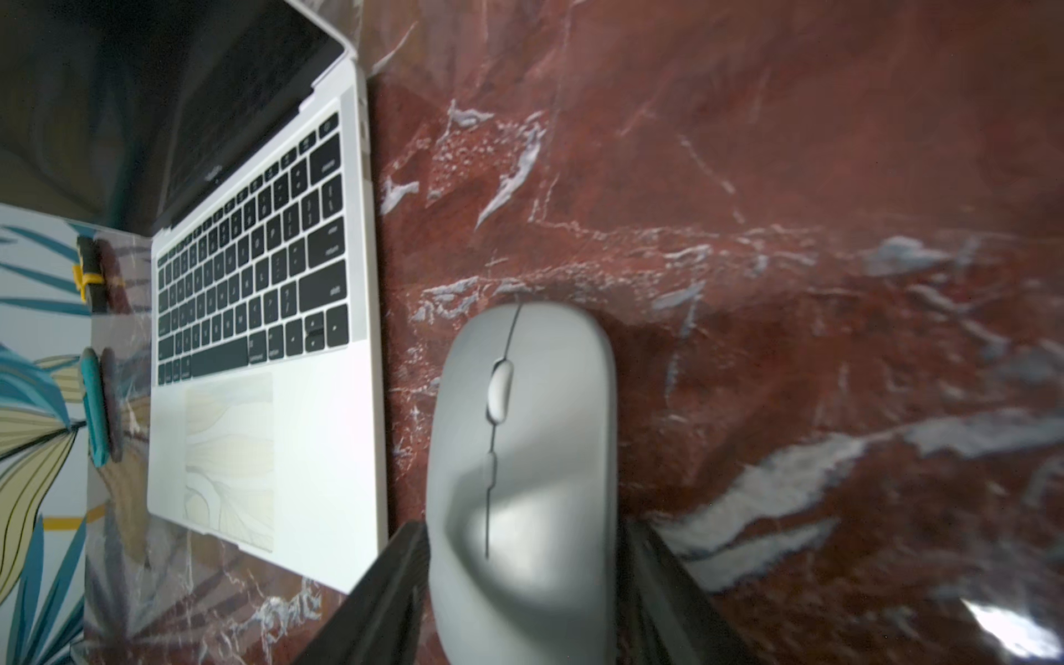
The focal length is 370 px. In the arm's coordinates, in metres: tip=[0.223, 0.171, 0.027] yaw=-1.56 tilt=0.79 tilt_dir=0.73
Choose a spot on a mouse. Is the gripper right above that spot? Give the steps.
Mouse: pixel (521, 438)
Spot straight below the gripper: (525, 540)
Offset right in the picture: about 0.002 m
Offset up in the picture: about 0.025 m
Picture right, in the arm's axes = (cos(yaw), sin(yaw)) = (cos(-1.56), sin(-1.56)) = (0.011, -1.000)
Picture up, in the arm's axes = (-sin(yaw), cos(yaw)) = (1.000, 0.011)
Move = offset right * picture right + offset up * picture up = 0.002 * (0.011, -1.000) + 0.025 * (1.000, 0.011) = (0.025, -0.002) m
Goal = tip + move = (0.223, 0.171) + (0.025, -0.002) = (0.248, 0.169) m
Length of the move = sqrt(0.025^2 + (-0.002)^2) = 0.025 m
Lined up (within 0.02 m)? 0.025 >= 0.02, so no
